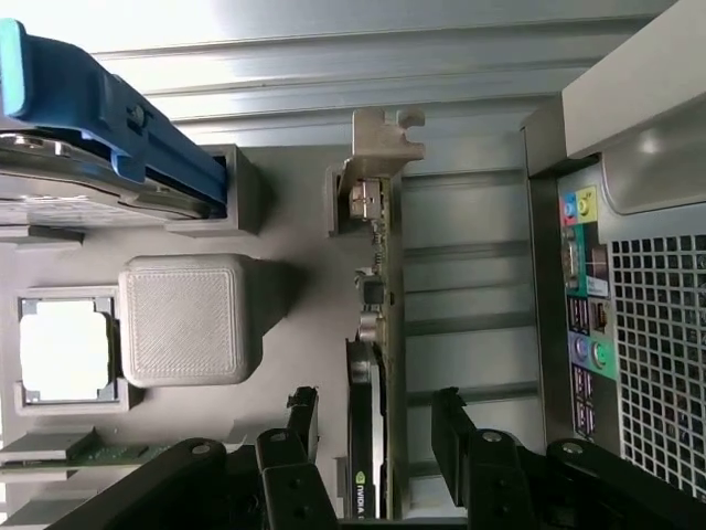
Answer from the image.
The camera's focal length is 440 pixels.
(1) what depth is pixel column 356, row 241 at
Solution: about 234mm
(2) Depth reading at pixel column 298, row 67?
Solution: about 238mm
(3) Identify whichever of pixel column 488, row 190 and pixel column 92, row 142 lies farther from the camera.
Solution: pixel column 488, row 190
